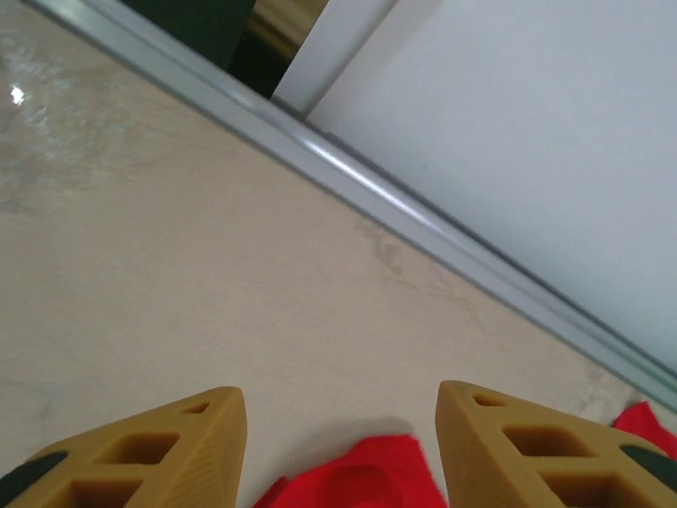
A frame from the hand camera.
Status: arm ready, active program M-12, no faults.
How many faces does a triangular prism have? Five faces
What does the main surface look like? It is a beige surface with some shiny, mottled patches.
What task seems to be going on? The gripper seems to be reaching for a piece of red fabric.
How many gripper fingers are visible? Two
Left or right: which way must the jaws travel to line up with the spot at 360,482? Right
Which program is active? M-12
